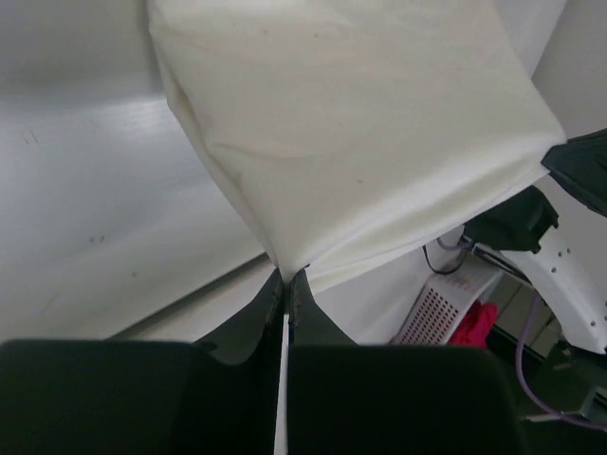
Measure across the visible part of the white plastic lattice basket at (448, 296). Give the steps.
Actual size ≈ 9.4 cm
Edge pixels: (424, 287), (461, 320)
Size in pixels = √((461 − 424)² + (320 − 287)²) = 50 px
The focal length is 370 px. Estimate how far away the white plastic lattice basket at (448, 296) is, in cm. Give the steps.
Distance = focal length × actual size ÷ size in pixels = 370 × 9.4 ÷ 50 = 69.6 cm
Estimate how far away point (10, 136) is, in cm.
15.7
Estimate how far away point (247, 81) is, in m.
0.172
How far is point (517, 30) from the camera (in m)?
0.477
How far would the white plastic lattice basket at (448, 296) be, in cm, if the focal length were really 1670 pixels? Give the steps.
Distance = focal length × actual size ÷ size in pixels = 1670 × 9.4 ÷ 50 = 314.0 cm
